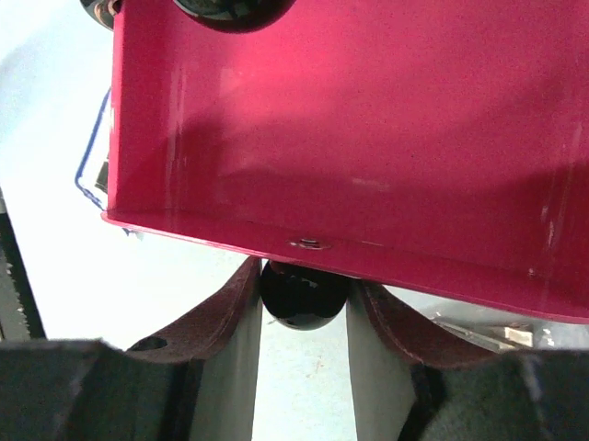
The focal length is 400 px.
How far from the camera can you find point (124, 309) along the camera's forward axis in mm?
317

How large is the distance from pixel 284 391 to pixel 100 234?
0.190 metres

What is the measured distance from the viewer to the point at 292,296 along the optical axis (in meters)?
0.131

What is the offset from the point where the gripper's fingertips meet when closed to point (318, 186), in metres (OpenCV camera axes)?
(0.005, -0.030, 0.002)

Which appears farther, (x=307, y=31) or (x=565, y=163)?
(x=307, y=31)

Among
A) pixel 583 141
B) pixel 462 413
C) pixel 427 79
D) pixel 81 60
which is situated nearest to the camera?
pixel 462 413

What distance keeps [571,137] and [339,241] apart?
79mm

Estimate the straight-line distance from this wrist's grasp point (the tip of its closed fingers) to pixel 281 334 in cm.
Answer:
12.2

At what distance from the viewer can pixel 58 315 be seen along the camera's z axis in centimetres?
35.4

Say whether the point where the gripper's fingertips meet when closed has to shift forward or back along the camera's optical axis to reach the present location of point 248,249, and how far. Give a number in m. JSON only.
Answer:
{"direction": "back", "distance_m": 0.027}

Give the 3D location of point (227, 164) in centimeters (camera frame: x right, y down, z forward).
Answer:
(-2.8, -2.3, 16.8)

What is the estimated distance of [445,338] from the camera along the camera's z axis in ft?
0.248

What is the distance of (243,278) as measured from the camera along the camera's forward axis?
0.383 feet

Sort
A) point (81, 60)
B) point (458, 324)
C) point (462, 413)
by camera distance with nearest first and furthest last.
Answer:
point (462, 413) → point (458, 324) → point (81, 60)

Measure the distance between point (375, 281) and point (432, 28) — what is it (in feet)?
0.284

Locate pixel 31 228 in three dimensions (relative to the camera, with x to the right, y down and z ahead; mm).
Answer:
(-235, 7, 362)

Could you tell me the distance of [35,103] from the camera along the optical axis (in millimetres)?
345

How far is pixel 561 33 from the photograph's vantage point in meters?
0.113

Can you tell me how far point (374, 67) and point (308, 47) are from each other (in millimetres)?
27

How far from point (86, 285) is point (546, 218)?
0.335m

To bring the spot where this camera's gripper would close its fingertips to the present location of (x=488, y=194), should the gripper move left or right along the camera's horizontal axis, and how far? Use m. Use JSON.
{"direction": "right", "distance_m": 0.058}

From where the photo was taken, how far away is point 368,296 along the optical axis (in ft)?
0.332

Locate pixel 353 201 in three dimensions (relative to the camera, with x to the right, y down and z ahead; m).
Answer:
(0.022, -0.007, 0.146)

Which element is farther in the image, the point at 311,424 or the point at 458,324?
the point at 311,424

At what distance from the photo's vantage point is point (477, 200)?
0.416 ft

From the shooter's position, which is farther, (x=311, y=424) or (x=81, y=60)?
(x=81, y=60)

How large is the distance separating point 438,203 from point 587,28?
0.064m
